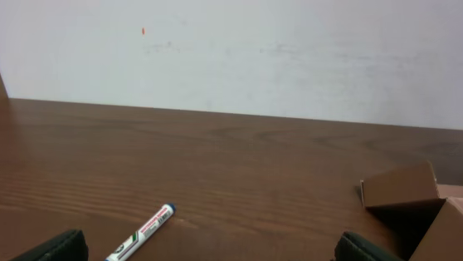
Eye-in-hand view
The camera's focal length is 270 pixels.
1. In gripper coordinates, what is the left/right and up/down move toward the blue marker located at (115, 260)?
Move 9.2 cm left and 14.4 cm down.
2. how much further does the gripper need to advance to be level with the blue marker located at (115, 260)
The blue marker located at (115, 260): 12.0 cm.
